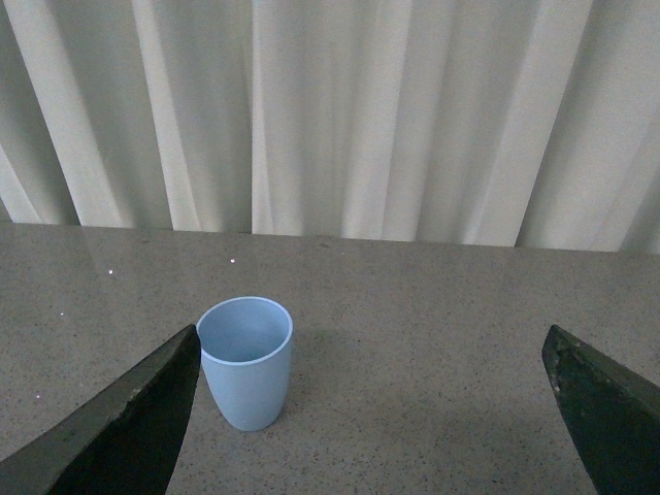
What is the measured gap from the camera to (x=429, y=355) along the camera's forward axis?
1.510 ft

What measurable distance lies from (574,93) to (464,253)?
0.877 ft

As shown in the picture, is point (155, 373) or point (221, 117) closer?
point (155, 373)

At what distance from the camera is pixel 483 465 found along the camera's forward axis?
348mm

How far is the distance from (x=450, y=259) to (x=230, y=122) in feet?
1.284

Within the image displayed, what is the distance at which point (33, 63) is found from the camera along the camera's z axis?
0.531 metres

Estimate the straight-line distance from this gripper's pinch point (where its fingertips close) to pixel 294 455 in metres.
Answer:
0.297

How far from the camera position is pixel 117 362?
436 millimetres

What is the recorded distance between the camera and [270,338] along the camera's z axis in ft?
1.270

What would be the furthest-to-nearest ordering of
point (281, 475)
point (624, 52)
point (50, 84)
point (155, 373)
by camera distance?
point (50, 84), point (624, 52), point (281, 475), point (155, 373)

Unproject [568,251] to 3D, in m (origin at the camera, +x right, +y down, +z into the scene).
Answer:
(0.394, -0.004, 0.674)

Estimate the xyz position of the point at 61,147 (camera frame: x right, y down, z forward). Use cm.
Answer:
(-39.7, -15.6, 60.3)

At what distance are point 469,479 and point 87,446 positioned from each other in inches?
13.86

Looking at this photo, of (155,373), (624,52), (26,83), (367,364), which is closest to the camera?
(155,373)

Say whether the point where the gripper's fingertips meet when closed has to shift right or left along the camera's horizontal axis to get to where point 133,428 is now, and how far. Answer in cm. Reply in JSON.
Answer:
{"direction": "left", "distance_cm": 4.3}

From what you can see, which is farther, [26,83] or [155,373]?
[26,83]

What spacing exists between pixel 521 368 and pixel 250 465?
0.978ft

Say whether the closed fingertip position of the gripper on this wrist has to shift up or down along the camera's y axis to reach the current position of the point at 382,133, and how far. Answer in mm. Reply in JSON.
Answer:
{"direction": "up", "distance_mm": 188}

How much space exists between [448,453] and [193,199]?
1.609 feet

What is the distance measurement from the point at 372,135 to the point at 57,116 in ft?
1.456

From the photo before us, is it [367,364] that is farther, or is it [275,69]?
[275,69]

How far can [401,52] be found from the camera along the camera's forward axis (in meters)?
0.506

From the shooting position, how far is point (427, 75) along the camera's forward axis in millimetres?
530

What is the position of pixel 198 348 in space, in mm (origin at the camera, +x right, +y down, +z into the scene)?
(-32, 23, 99)

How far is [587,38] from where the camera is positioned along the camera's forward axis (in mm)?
512

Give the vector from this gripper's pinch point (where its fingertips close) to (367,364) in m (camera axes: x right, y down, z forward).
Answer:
(0.032, 0.099, 0.344)

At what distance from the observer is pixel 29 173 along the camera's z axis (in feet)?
2.088
